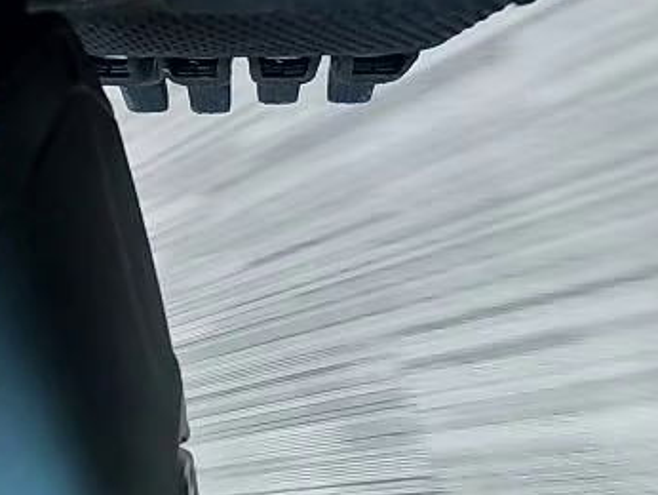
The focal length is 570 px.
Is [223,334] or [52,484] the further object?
[223,334]

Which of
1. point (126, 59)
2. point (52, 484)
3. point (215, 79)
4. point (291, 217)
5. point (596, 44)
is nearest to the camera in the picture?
point (52, 484)

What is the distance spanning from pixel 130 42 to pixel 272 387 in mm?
725

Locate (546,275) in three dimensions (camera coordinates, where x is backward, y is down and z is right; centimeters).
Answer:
(-62.9, 2.7, 22.1)

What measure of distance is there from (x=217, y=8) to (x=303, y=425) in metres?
0.724

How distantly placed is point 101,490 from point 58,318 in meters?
0.021

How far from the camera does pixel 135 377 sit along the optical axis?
64 millimetres

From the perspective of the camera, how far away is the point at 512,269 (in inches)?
25.45

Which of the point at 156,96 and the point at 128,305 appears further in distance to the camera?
the point at 156,96

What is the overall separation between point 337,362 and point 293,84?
622mm

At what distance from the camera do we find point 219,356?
2.681 ft

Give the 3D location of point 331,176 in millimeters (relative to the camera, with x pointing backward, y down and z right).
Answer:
(-763, -95, 2)

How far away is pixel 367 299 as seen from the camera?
2.360 feet

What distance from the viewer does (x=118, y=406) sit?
0.061m

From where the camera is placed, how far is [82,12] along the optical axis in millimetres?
65

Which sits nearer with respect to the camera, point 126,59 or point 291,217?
point 126,59

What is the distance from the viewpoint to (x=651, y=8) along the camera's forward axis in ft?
2.004

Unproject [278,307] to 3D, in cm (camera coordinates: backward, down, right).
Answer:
(-78.0, 8.0, -7.0)

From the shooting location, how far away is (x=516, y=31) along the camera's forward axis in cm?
67.0

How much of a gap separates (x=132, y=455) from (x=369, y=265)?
2.174 feet

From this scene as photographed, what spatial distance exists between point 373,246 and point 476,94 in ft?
0.696

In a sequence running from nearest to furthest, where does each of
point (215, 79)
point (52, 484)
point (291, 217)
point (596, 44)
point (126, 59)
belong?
point (52, 484) < point (126, 59) < point (215, 79) < point (596, 44) < point (291, 217)

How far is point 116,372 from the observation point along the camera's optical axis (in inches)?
2.37
